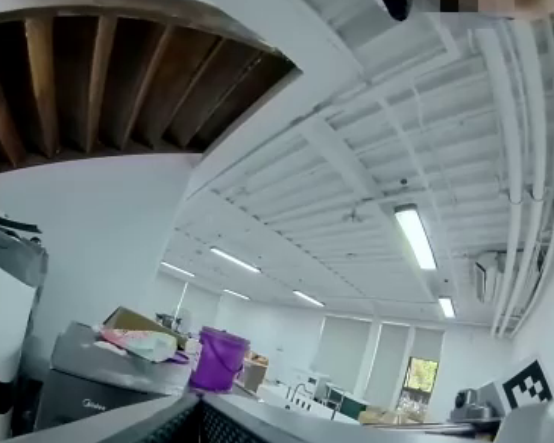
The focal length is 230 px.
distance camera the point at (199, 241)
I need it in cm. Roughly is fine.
It's 420 cm away.
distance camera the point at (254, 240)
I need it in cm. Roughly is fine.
It's 378 cm away.
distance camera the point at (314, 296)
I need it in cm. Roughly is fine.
It's 569 cm away.
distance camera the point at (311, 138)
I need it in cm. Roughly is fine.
It's 173 cm away.
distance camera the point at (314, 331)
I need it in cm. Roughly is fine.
It's 590 cm away.
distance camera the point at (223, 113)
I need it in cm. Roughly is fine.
It's 179 cm away.
